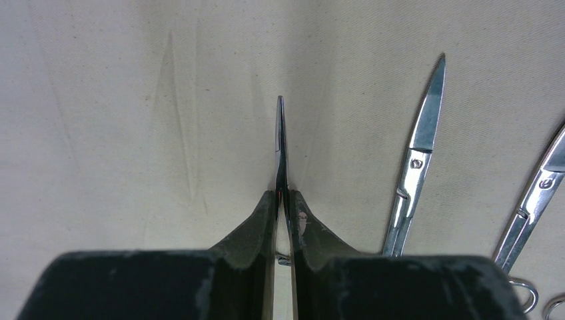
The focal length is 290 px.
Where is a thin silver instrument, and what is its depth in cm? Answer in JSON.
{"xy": [420, 145], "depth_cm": 13.0}
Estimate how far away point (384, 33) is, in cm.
11.2
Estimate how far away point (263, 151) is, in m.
0.144
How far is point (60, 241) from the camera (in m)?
0.199
